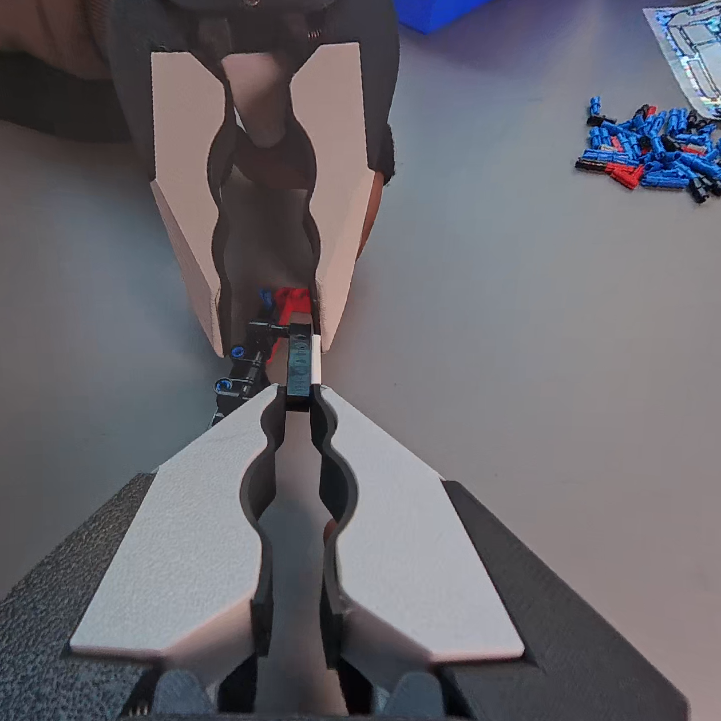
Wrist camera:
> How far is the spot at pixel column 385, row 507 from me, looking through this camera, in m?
0.085
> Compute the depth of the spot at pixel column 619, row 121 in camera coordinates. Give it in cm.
34.7
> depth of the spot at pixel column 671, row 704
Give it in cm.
14.4
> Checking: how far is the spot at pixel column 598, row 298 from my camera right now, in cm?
24.9
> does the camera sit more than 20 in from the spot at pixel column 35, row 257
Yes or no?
No
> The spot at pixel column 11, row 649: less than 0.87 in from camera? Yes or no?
No
